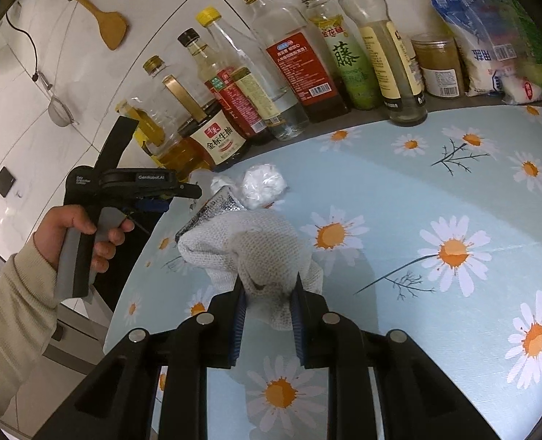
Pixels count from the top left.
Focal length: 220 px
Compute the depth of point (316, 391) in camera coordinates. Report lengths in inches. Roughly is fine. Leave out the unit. 5
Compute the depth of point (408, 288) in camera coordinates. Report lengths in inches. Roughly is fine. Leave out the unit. 5
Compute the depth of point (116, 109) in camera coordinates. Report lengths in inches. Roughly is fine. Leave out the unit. 16
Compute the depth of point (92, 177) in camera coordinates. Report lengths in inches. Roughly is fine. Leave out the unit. 6
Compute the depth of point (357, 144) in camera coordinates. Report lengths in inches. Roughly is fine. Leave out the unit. 10
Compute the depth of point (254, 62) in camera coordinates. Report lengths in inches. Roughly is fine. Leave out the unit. 10
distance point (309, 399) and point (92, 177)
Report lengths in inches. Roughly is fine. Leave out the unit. 10
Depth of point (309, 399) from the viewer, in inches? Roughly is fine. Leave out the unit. 4
